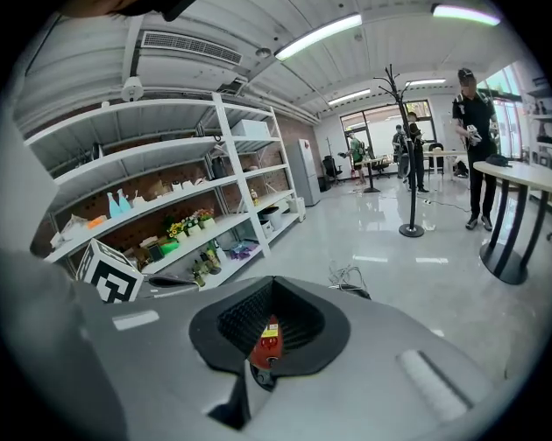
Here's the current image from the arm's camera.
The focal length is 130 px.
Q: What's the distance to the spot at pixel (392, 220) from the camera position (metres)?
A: 1.34
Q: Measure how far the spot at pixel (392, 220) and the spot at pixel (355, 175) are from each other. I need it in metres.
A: 3.71
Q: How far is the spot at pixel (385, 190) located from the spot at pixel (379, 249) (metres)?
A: 2.28
